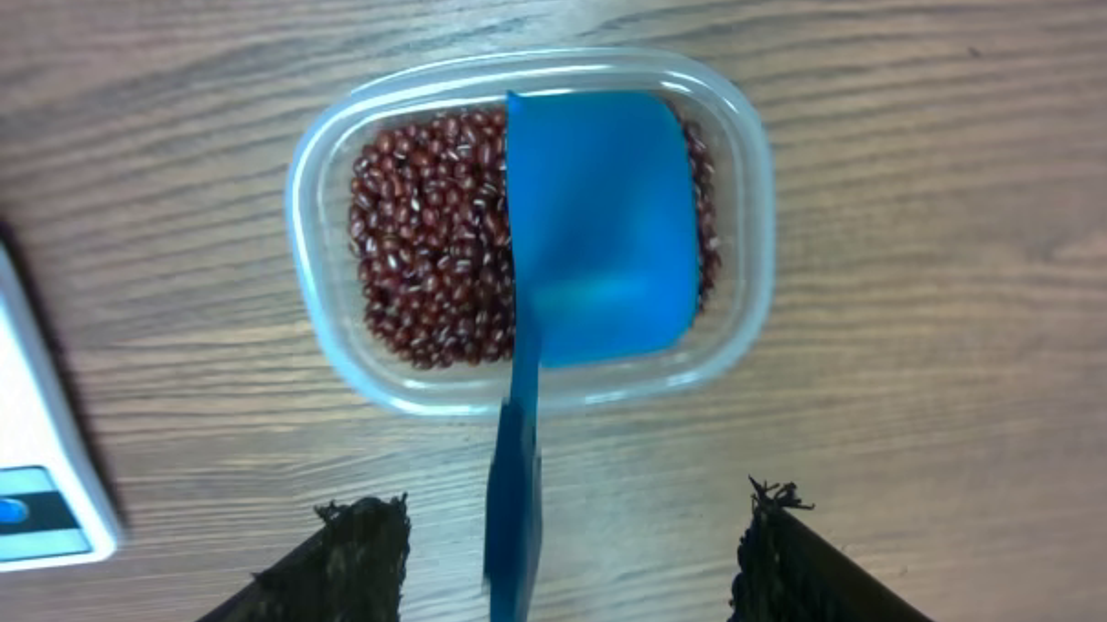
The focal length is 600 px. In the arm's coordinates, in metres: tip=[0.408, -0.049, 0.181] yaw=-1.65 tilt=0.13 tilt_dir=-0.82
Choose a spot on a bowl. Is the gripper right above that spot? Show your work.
Bowl: at (469, 81)
Where the gripper would land: (555, 336)
Error right in the image ≈ -0.025 m
Error up in the image ≈ 0.072 m
Image right, in the arm's axes = (cos(yaw), sin(yaw)) = (cos(-1.65), sin(-1.65)) = (-0.079, -0.997)
Image up, in the arm's axes = (-sin(yaw), cos(yaw)) = (0.997, -0.079)
Move = error right × image right + error up × image up = -0.025 × (-0.079, -0.997) + 0.072 × (0.997, -0.079) = (0.074, 0.019) m
New position = tip + move = (0.408, -0.049) + (0.074, 0.019) = (0.482, -0.030) m
Distance to move = √(0.074² + 0.019²) = 0.076 m
Lined up (within 0.02 m)? 0.076 ≥ 0.02, so no
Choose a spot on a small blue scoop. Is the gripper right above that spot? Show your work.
Small blue scoop: at (599, 171)
Where the gripper would land: (555, 336)
Error right in the image ≈ 0.012 m
Error up in the image ≈ 0.047 m
Image right, in the arm's axes = (cos(yaw), sin(yaw)) = (cos(-1.65), sin(-1.65)) = (-0.079, -0.997)
Image up, in the arm's axes = (-sin(yaw), cos(yaw)) = (0.997, -0.079)
Move = error right × image right + error up × image up = 0.012 × (-0.079, -0.997) + 0.047 × (0.997, -0.079) = (0.046, -0.016) m
New position = tip + move = (0.408, -0.049) + (0.046, -0.016) = (0.454, -0.065) m
Distance to move = √(0.046² + (-0.016)²) = 0.049 m
Lined up (within 0.02 m)? 0.049 ≥ 0.02, so no
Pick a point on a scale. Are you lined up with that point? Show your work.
Scale: at (59, 518)
Where the gripper would land: (555, 336)
Error right in the image ≈ -0.234 m
Error up in the image ≈ -0.120 m
Image right, in the arm's axes = (cos(yaw), sin(yaw)) = (cos(-1.65), sin(-1.65)) = (-0.079, -0.997)
Image up, in the arm's axes = (-sin(yaw), cos(yaw)) = (0.997, -0.079)
Move = error right × image right + error up × image up = -0.234 × (-0.079, -0.997) + (-0.120) × (0.997, -0.079) = (-0.101, 0.243) m
New position = tip + move = (0.408, -0.049) + (-0.101, 0.243) = (0.307, 0.194) m
Distance to move = √((-0.101)² + 0.243²) = 0.263 m
Lined up (within 0.02 m)? 0.263 ≥ 0.02, so no
